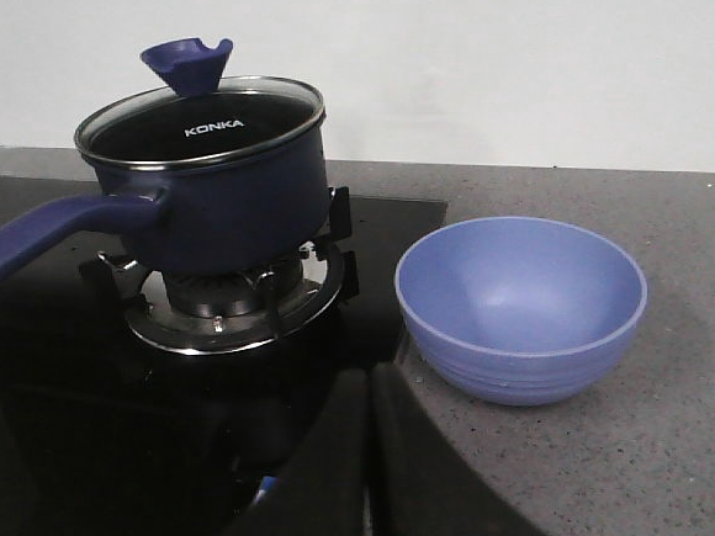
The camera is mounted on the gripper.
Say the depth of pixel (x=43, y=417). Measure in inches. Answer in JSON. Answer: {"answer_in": 16.0}
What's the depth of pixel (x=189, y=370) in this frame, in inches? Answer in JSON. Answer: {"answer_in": 17.0}
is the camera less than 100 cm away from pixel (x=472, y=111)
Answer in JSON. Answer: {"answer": true}
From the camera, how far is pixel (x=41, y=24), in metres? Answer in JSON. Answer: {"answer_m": 0.736}
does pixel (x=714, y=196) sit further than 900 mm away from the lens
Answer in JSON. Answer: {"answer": false}
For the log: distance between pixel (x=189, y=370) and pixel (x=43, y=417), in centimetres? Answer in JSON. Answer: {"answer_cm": 9.3}
